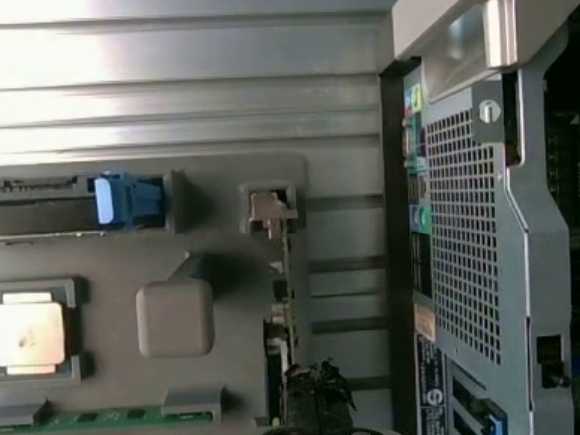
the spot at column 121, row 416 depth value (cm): 35.3
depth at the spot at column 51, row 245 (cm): 36.1
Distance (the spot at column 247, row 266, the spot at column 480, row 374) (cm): 16.1
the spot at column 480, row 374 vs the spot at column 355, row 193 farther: spot at column 355, row 193
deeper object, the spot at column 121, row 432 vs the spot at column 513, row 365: spot at column 121, row 432
